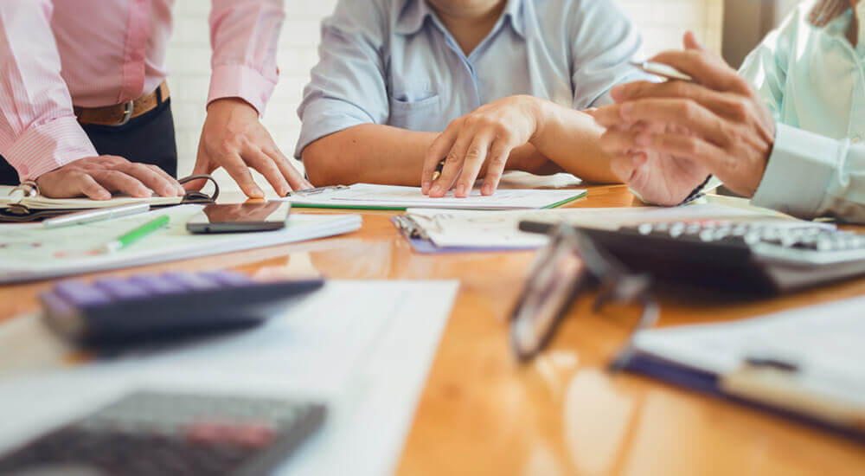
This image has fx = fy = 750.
<question>Depth to the pen @ (96,215), please. (in metres) Tell me briefly.</question>
<answer>The camera is 0.661 meters from the pen @ (96,215).</answer>
<question>Depth of the purple calculator @ (164,305) from the viewer, in metres? Tell me briefly.</question>
<answer>Close to 0.350 meters.</answer>
<question>Longest side of the purple calculator @ (164,305) — how long, in metres? Tell me briefly.</question>
<answer>Maybe 0.133 meters.</answer>
<question>distance the smartphone @ (240,217) and the pen @ (96,215)
(in metres) Tell me briefly.</question>
<answer>I'd say 0.132 meters.</answer>
<question>Can I get the width of the pen @ (96,215), in metres? Tell me briefly.</question>
<answer>Best guess: 0.010 meters.</answer>
